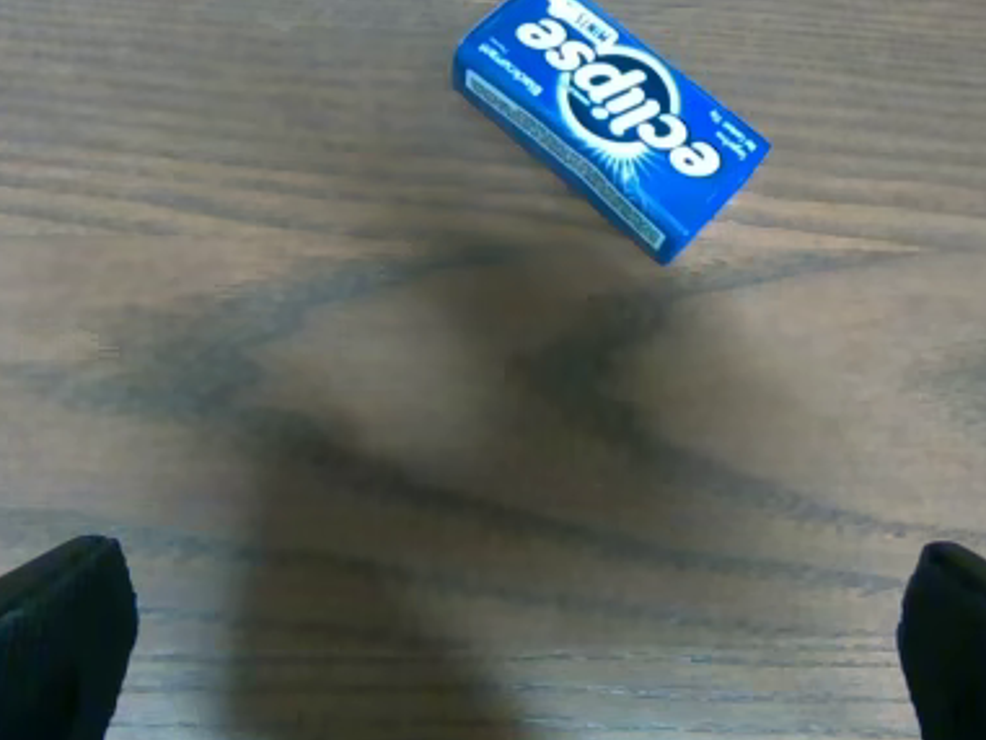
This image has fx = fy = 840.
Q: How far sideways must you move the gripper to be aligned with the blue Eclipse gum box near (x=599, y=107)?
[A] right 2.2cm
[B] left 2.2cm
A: A
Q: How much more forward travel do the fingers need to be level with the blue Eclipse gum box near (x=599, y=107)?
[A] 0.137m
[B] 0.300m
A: A
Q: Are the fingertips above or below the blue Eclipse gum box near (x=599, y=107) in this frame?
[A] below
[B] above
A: A
